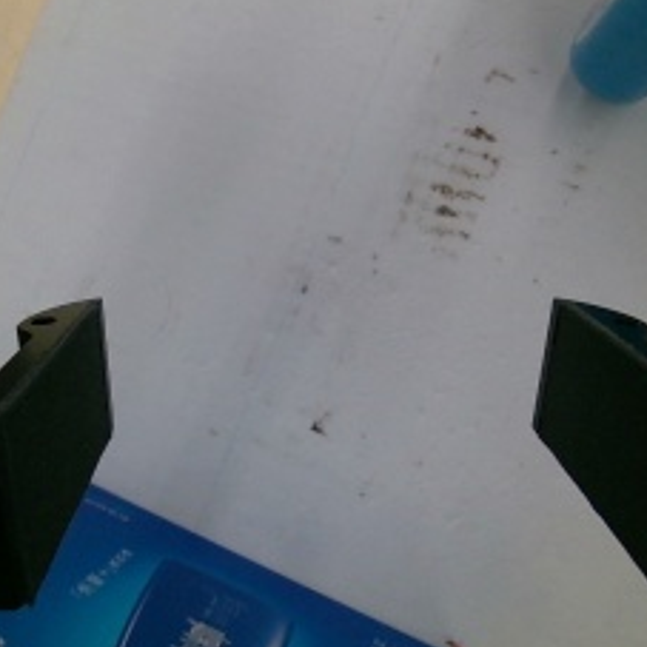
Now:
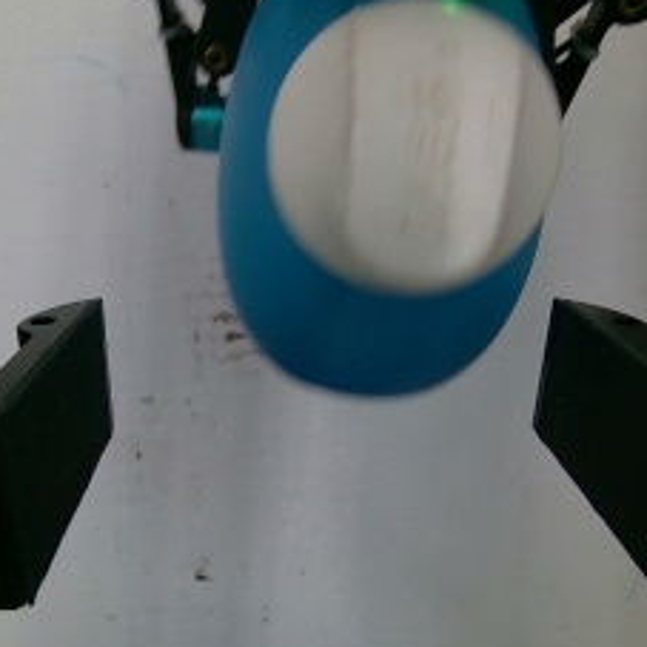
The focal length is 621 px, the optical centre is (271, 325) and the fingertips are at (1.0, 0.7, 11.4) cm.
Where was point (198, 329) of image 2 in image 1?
[413, 191]
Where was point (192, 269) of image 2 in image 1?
[430, 134]
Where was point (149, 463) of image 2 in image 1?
[312, 300]
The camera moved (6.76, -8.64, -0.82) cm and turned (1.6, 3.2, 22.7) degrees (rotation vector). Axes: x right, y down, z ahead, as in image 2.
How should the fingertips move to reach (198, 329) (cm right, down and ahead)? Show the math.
In image 1: (413, 191)
Lens distortion: small
With the camera's turn undone = (413, 191) rotated by (-1.6, -3.2, -22.7) degrees = (319, 173)
Parallax in y = 173 − 329 = -156 px
Pixels from centre = 173 − 325 = -152 px
Depth = (focal length × move down − pixels from centre × move ahead) / parallax = (621 × (-8.64) − (-152) × (-0.82)) / (-156) = (-5365.44 − 124.64) / (-156) = -5490.08 / (-156) = 35.2 cm
Right of the camera = (x − centre x) × depth / focal length = (198 − 271) × 35.2 / 621 = -4.1 cm
Down from the camera = (y − centre y) × depth / focal length = (329 − 325) × 35.2 / 621 = 0.2 cm
Offset = (right, down, depth) − fingertips = (-4.1, 0.2, 35.2) − (1.0, 0.7, 11.4) = (-5.1, -0.5, 23.8) cm
Between the fingers? no
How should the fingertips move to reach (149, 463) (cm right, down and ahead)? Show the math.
In image 1: (312, 300)
Lens distortion: small
With the camera's turn undone = (312, 300) rotated by (-1.6, -3.2, -22.7) degrees = (269, 310)
Parallax in y = 310 − 463 = -153 px
Pixels from centre = 310 − 325 = -15 px
Depth = (focal length × move down − pixels from centre × move ahead) / parallax = (621 × (-8.64) − (-15) × (-0.82)) / (-153) = (-5365.44 − 12.3) / (-153) = -5377.74 / (-153) = 35.1 cm
Right of the camera = (x − centre x) × depth / focal length = (149 − 271) × 35.1 / 621 = -6.9 cm
Down from the camera = (y − centre y) × depth / focal length = (463 − 325) × 35.1 / 621 = 7.8 cm
Offset = (right, down, depth) − fingertips = (-6.9, 7.8, 35.1) − (1.0, 0.7, 11.4) = (-7.9, 7.1, 23.7) cm
Between the fingers? no
